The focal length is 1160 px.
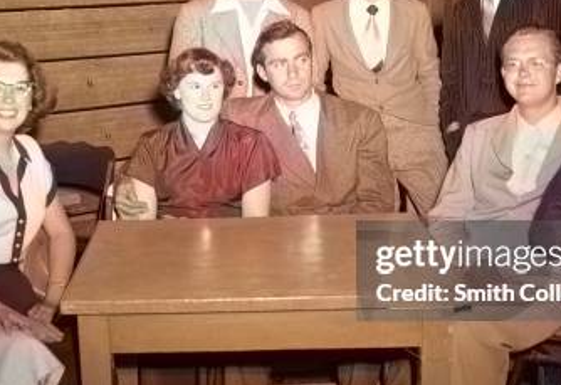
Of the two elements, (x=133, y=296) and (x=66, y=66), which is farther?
(x=66, y=66)

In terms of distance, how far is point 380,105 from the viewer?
487 cm

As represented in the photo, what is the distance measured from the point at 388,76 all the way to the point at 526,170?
1157 millimetres

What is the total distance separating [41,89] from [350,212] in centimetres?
114

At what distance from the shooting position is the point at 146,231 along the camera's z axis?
11.3 feet

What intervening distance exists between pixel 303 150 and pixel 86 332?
1411mm

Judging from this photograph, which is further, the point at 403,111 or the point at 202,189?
the point at 403,111

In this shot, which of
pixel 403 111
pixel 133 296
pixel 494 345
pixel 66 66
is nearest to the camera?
pixel 133 296

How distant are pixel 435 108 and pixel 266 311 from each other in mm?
2325

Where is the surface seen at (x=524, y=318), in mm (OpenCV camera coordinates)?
(715, 368, 3416)

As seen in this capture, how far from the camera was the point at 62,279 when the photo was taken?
371 cm

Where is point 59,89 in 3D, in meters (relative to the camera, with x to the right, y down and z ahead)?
(-1.16, -0.54, 6.07)

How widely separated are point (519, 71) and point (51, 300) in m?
1.67

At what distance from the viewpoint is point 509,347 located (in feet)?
11.2

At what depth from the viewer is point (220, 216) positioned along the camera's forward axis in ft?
13.0

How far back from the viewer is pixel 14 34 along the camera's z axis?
5887 mm

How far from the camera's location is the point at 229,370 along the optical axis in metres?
3.93

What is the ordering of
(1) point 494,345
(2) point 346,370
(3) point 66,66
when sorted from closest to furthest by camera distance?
(1) point 494,345
(2) point 346,370
(3) point 66,66

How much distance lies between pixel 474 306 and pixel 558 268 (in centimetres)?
43

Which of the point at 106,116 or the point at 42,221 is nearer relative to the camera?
the point at 42,221

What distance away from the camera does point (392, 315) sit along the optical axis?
291 centimetres

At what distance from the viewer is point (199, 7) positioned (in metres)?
4.85

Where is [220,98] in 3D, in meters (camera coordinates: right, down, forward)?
(-0.20, -0.32, 3.91)
